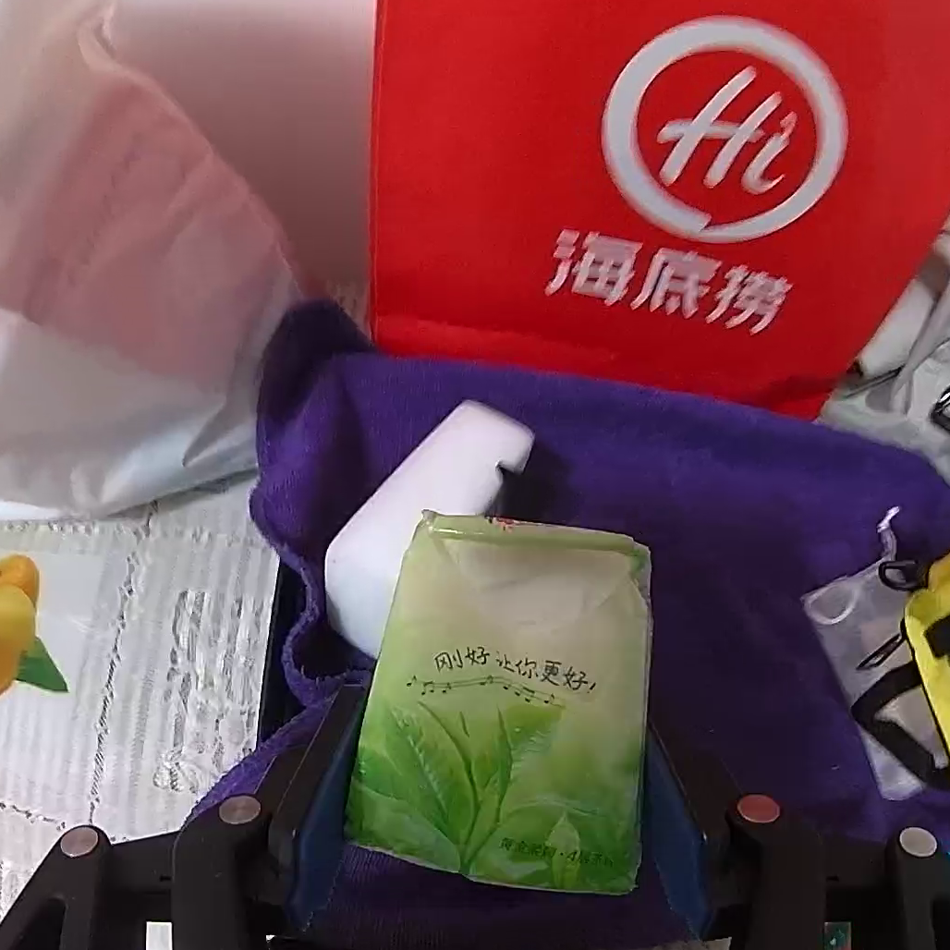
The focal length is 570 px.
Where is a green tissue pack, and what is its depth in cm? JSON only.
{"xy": [498, 766], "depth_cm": 9.3}
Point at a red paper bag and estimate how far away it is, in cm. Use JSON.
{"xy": [673, 152], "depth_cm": 14.2}
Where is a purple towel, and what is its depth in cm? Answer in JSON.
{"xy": [749, 507], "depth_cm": 25.4}
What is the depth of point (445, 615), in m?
0.108
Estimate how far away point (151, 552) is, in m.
0.198
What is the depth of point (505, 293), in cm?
19.8
